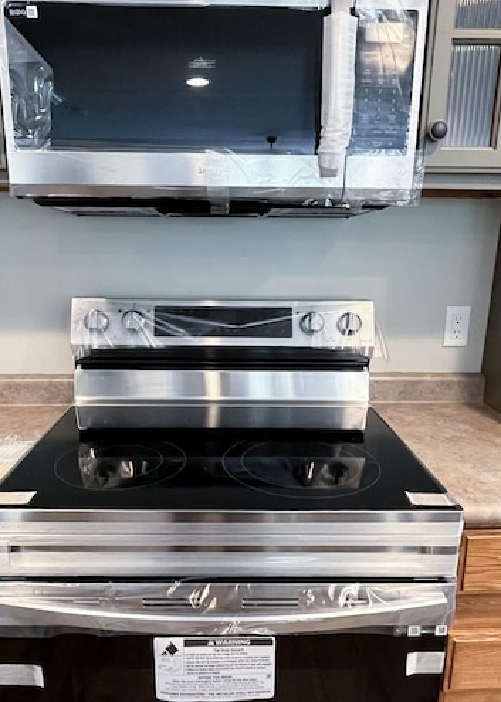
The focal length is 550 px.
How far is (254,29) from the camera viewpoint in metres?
1.01

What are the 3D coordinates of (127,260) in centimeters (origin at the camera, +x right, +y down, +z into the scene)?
(-34, -25, 148)

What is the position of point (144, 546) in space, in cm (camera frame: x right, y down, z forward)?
(-18, 33, 92)

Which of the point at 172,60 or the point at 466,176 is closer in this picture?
the point at 172,60

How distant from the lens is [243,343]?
1.39 metres

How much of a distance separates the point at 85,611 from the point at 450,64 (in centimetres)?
125

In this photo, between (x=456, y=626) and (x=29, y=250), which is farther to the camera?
(x=29, y=250)

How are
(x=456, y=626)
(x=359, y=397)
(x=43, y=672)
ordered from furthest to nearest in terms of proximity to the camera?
(x=359, y=397) > (x=456, y=626) > (x=43, y=672)

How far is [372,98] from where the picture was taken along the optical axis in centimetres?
107

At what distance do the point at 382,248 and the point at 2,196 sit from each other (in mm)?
1036

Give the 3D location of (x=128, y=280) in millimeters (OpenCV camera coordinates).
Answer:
(-338, -194, 1489)

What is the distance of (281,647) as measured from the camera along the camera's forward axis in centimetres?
95

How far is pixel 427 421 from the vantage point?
1.47 m

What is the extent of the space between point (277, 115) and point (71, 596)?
935 mm

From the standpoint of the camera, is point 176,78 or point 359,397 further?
point 359,397

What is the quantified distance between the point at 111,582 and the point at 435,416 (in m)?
0.97

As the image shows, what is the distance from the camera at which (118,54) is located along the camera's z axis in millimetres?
993

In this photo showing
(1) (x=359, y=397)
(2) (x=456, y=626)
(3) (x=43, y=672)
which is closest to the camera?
(3) (x=43, y=672)

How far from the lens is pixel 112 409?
132 centimetres

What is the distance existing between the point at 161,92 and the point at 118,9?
0.15 m

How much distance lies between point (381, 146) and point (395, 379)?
0.72 metres

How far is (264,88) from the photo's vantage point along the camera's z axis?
1.03 meters

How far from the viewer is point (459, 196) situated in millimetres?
1475
